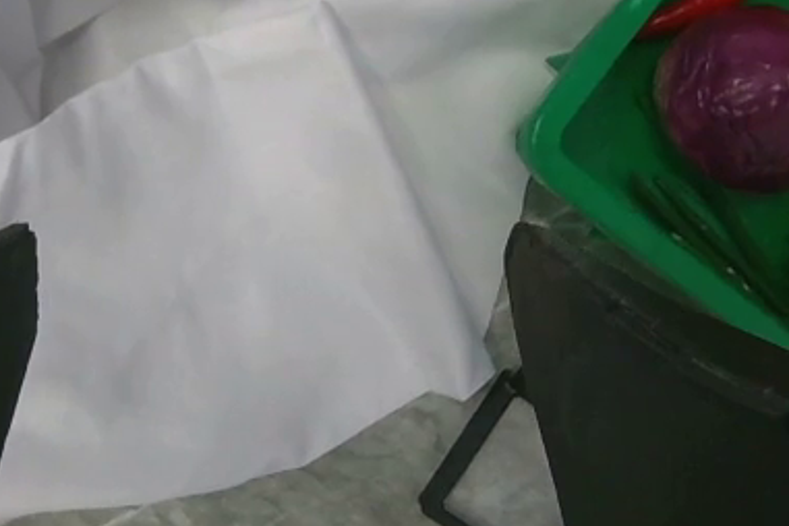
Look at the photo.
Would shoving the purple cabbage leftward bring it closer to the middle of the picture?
Yes

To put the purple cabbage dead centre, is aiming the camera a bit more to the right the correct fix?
Yes

